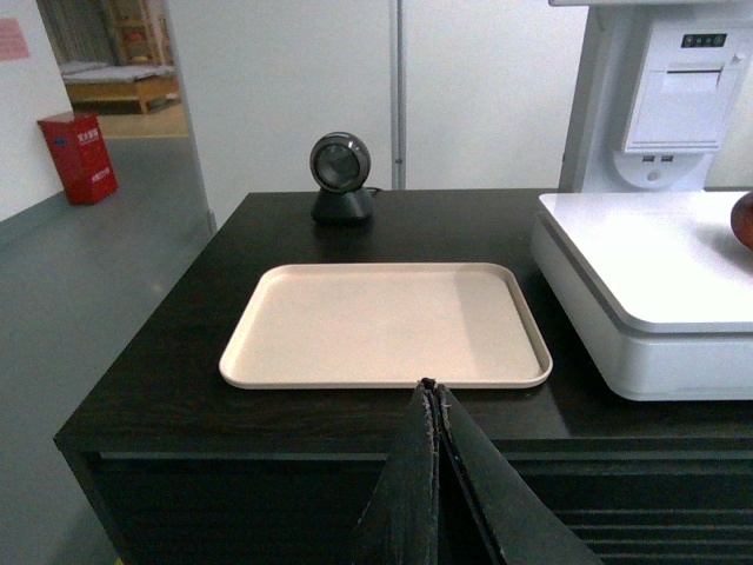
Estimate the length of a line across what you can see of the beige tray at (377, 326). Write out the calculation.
Actual size: about 30.4 cm
Edges: (238, 326), (535, 326)
Size in pixels = 535 - 238 = 297 px
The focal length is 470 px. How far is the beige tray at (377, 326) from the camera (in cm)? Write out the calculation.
Depth = focal length * actual size / size in pixels = 470 * 30.4 / 297 = 48.1 cm
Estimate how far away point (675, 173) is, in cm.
63.3
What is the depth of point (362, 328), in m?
0.49
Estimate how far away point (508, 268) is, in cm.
60.0
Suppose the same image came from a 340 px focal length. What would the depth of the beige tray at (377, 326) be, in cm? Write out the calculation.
Depth = focal length * actual size / size in pixels = 340 * 30.4 / 297 = 34.8 cm
